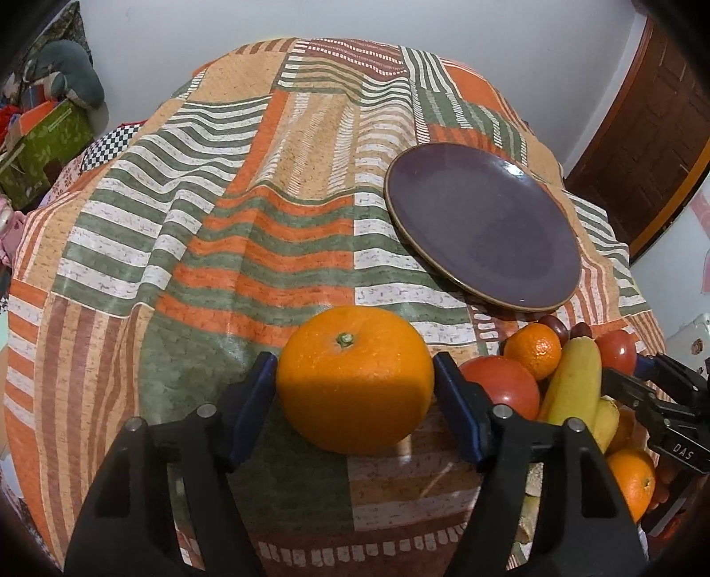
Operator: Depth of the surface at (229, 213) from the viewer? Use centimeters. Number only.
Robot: 17
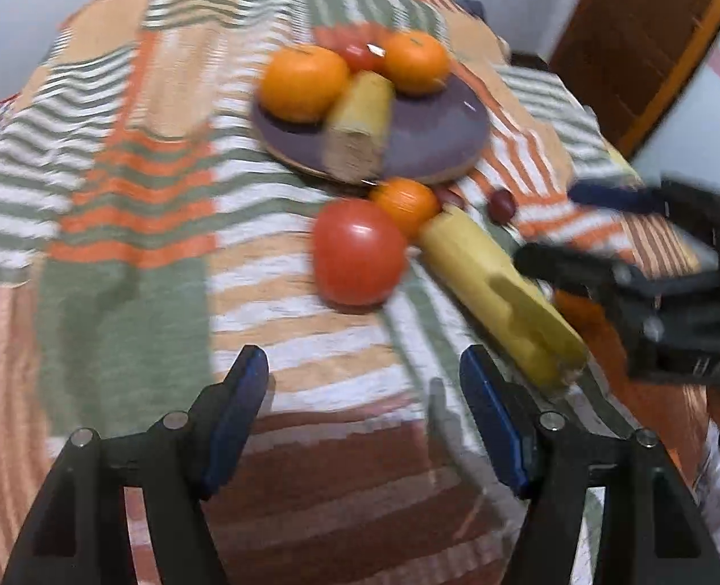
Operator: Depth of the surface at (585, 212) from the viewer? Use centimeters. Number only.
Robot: 23
